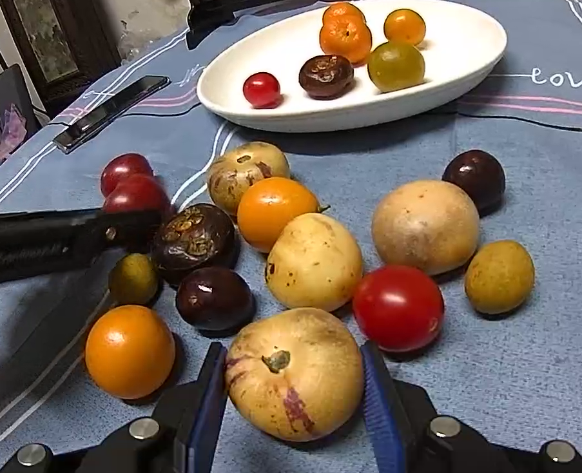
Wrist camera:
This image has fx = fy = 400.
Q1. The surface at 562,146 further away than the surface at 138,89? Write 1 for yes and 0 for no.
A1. 0

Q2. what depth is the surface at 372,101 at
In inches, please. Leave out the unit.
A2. 8.0

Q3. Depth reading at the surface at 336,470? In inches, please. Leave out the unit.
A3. 4.3

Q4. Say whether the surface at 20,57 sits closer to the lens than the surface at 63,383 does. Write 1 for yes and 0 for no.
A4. 0

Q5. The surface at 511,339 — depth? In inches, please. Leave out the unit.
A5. 4.8

